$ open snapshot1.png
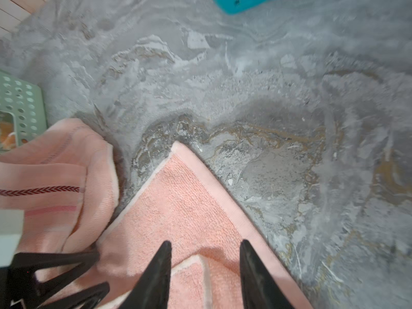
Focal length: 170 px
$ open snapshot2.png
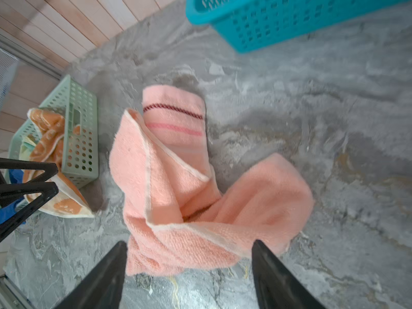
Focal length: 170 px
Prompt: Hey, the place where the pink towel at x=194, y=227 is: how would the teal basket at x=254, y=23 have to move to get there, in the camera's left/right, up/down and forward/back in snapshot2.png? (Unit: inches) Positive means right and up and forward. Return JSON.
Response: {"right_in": -3.0, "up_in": -8.5, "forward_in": -1.9}

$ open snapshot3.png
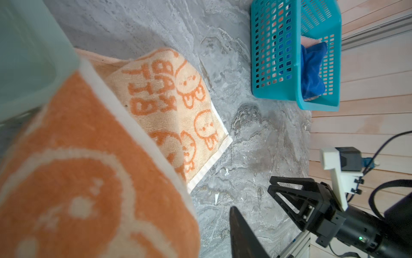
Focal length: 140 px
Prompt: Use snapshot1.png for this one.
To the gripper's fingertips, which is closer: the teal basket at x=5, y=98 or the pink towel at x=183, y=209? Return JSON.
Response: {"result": "pink towel"}

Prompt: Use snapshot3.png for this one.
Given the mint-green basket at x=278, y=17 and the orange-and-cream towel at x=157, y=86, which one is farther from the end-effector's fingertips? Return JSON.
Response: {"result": "mint-green basket"}

